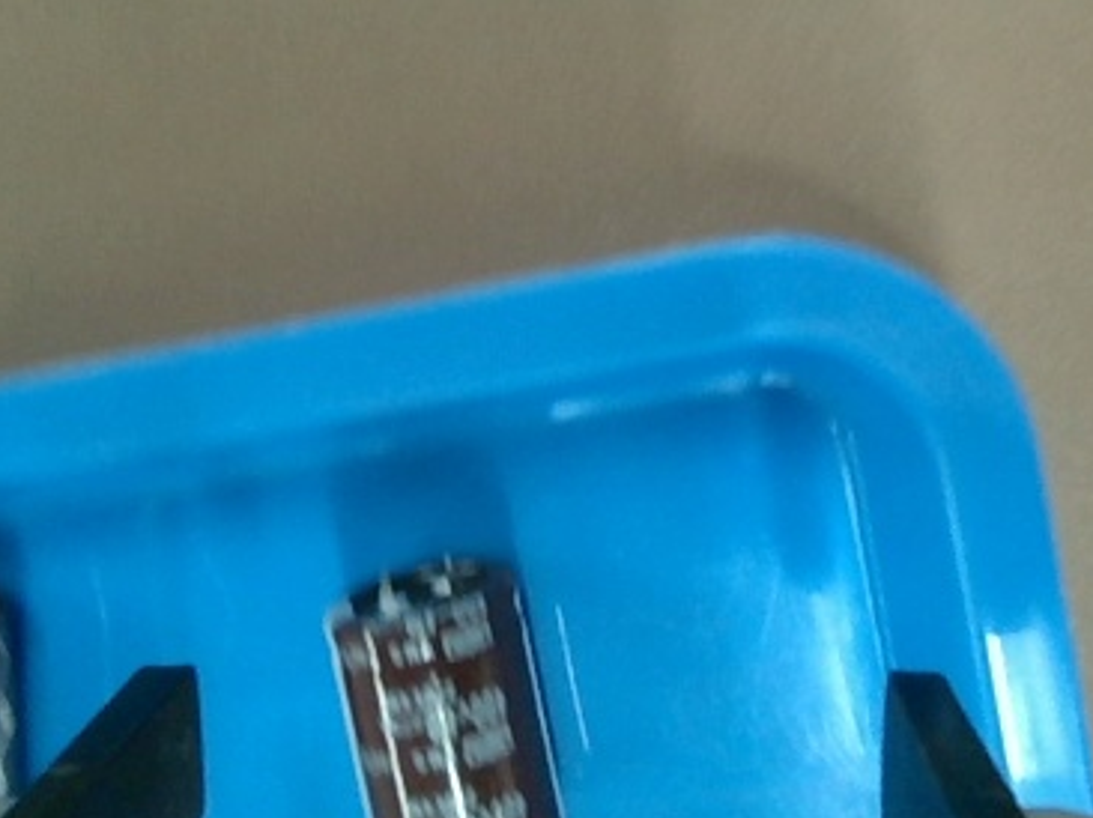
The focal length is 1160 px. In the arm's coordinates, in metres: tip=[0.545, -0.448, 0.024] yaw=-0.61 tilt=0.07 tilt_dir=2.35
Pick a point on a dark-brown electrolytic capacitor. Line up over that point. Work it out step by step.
Dark-brown electrolytic capacitor: at (446, 741)
Where the gripper would land: (548, 716)
Offset right in the picture ≈ -0.014 m
Offset up in the picture ≈ -0.001 m
Picture right, in the arm's axes = (cos(yaw), sin(yaw)) = (cos(-0.61), sin(-0.61)) = (0.820, -0.573)
Picture up, in the arm's axes = (-sin(yaw), cos(yaw)) = (0.573, 0.820)
Move = offset right · picture right + offset up · picture up = -0.014 · (0.820, -0.573) + (-0.001) · (0.573, 0.820) = (-0.012, 0.007) m
New position = tip + move = (0.545, -0.448) + (-0.012, 0.007) = (0.533, -0.441) m
Distance to move = √((-0.012)² + 0.007²) = 0.014 m
Lined up already (within 0.02 m)? 0.014 < 0.02, so yes
